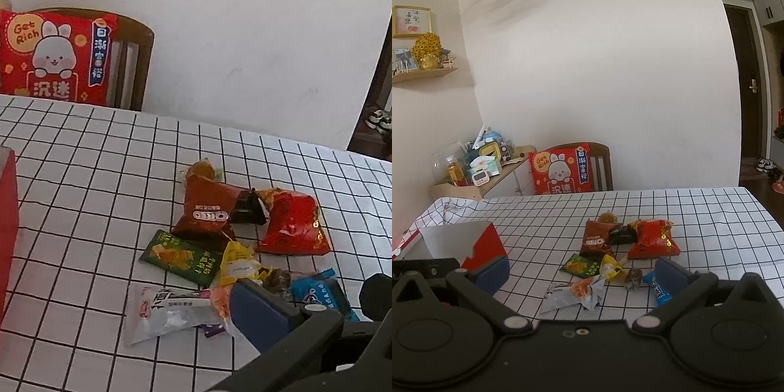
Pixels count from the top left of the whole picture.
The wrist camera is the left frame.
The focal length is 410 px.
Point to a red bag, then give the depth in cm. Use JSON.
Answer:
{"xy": [295, 225], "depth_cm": 47.4}

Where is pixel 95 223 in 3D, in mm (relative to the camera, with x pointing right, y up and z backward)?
(-118, -33, -472)

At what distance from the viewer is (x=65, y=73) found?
42.54 inches

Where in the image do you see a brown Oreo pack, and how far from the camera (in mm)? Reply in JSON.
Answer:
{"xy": [206, 209], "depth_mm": 464}

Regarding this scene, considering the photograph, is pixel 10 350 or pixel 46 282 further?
pixel 46 282

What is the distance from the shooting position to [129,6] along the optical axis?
1.133m

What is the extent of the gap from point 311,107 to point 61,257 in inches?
46.34

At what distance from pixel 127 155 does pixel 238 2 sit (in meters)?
0.801

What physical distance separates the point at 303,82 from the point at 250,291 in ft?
4.319

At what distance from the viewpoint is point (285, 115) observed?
139.5 cm

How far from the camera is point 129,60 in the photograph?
1173 millimetres

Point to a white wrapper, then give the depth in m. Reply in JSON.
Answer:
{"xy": [167, 310], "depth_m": 0.359}

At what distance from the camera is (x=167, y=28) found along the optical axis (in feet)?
3.886

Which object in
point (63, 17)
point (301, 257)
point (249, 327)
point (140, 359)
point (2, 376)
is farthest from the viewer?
point (63, 17)

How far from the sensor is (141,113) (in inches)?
27.61

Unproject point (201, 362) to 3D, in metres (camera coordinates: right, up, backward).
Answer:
(0.010, -0.156, -0.363)

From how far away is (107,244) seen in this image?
45.2 cm

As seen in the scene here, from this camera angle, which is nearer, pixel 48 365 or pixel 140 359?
pixel 48 365

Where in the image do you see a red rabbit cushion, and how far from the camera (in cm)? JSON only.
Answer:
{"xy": [58, 56], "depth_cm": 105.7}

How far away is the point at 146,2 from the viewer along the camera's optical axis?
1.128m

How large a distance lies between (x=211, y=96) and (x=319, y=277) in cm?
98.8

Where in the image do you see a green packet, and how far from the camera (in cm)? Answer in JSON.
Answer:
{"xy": [178, 258], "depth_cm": 44.3}
